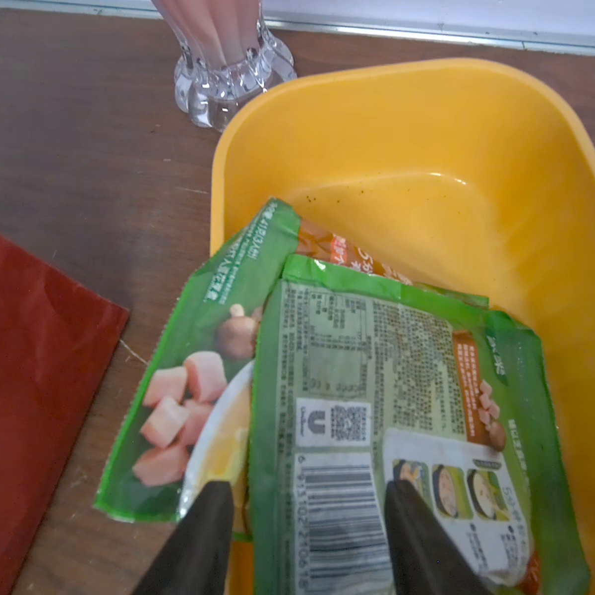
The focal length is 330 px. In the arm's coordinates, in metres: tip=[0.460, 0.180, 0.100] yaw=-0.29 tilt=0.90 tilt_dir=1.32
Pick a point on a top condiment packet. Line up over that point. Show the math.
Top condiment packet: pixel (372, 361)
Spot straight below the gripper: (304, 479)
Gap right in the picture ≈ 0.026 m
Gap up in the picture ≈ 0.037 m
Picture right, in the arm's axes = (cos(yaw), sin(yaw)) = (cos(-0.29), sin(-0.29)) = (0.958, -0.286)
Picture up, in the arm's axes = (-sin(yaw), cos(yaw)) = (0.286, 0.958)
Move = gap right × picture right + gap up × picture up = 0.026 × (0.958, -0.286) + 0.037 × (0.286, 0.958) = (0.035, 0.028) m
New position = tip + move = (0.460, 0.180) + (0.035, 0.028) = (0.495, 0.208) m
Length of the move = √(0.035² + 0.028²) = 0.045 m
Lined up to begin with (within 0.02 m)? 0.045 ≥ 0.02, so no
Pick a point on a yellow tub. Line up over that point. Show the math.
Yellow tub: pixel (578, 247)
Spot straight below the gripper: (304, 479)
Gap right in the picture ≈ 0.126 m
Gap up in the picture ≈ 0.091 m
Picture right, in the arm's axes = (cos(yaw), sin(yaw)) = (cos(-0.29), sin(-0.29)) = (0.958, -0.286)
Picture up, in the arm's axes = (-sin(yaw), cos(yaw)) = (0.286, 0.958)
Move = gap right × picture right + gap up × picture up = 0.126 × (0.958, -0.286) + 0.091 × (0.286, 0.958) = (0.147, 0.051) m
New position = tip + move = (0.460, 0.180) + (0.147, 0.051) = (0.607, 0.231) m
Length of the move = √(0.147² + 0.051²) = 0.156 m
Lined up to begin with (within 0.02 m)? 0.156 ≥ 0.02, so no
